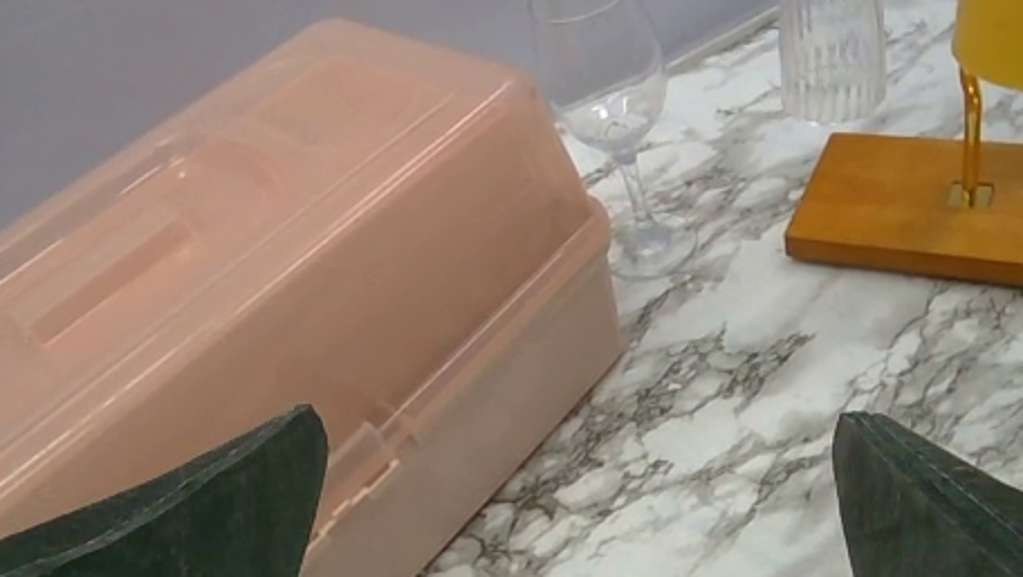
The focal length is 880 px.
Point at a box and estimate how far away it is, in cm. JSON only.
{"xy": [362, 236], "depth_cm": 38.6}
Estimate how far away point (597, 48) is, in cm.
49.9
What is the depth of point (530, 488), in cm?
51.7
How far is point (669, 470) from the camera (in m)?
0.503
